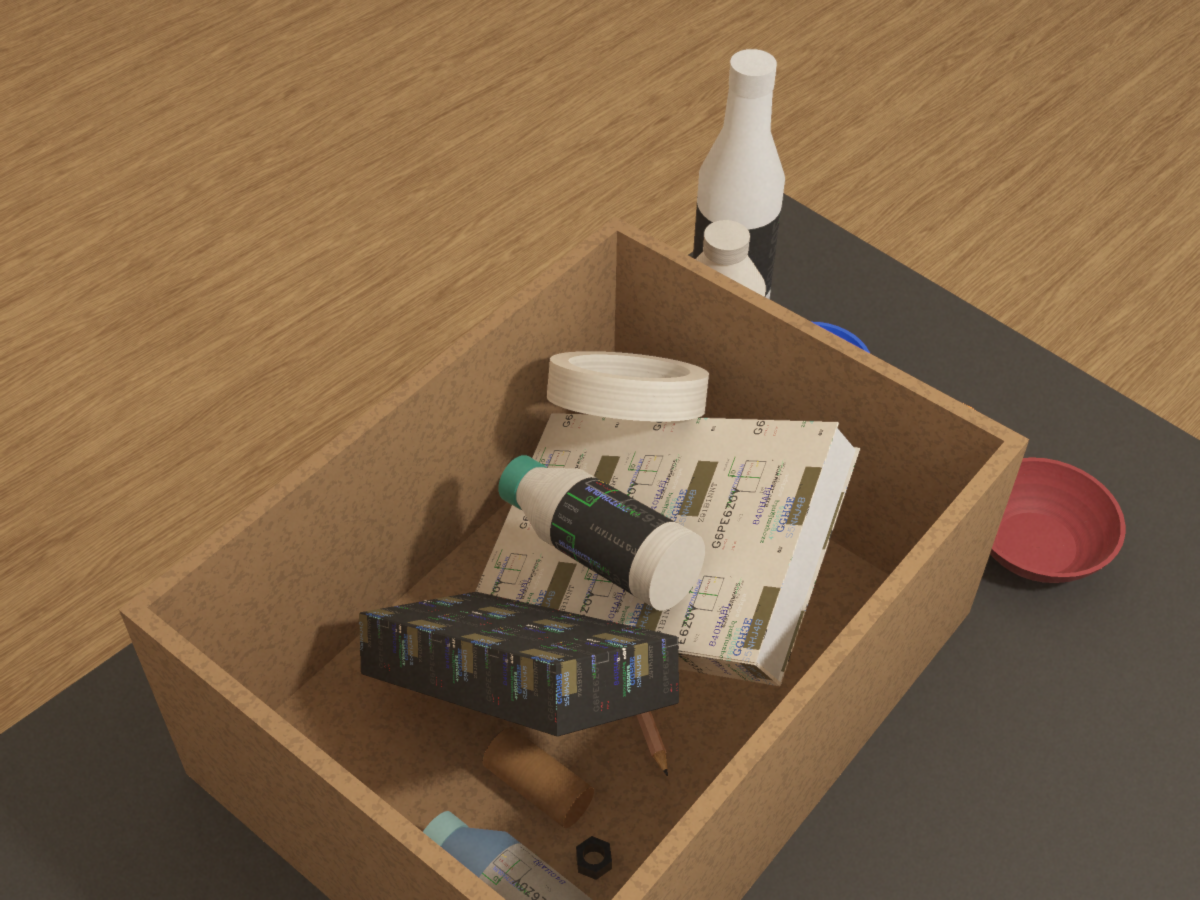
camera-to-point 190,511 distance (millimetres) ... 2158
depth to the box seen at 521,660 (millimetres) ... 755
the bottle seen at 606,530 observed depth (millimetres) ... 813
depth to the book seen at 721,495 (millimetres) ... 854
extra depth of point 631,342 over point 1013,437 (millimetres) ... 176
